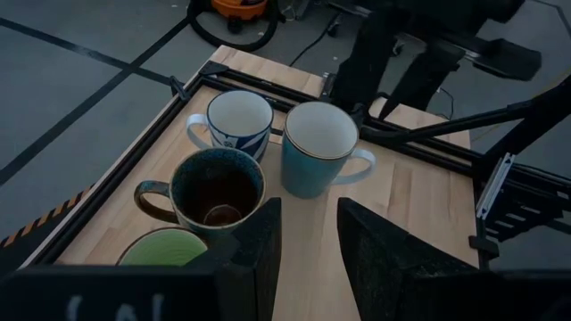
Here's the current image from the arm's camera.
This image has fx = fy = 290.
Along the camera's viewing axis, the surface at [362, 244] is 3.2 in out.
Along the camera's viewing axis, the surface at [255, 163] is 12.8 in out.
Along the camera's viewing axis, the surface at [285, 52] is 90.9 in out.
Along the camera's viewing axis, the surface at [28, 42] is 76.2 in out.
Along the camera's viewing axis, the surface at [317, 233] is 16.1 in out.
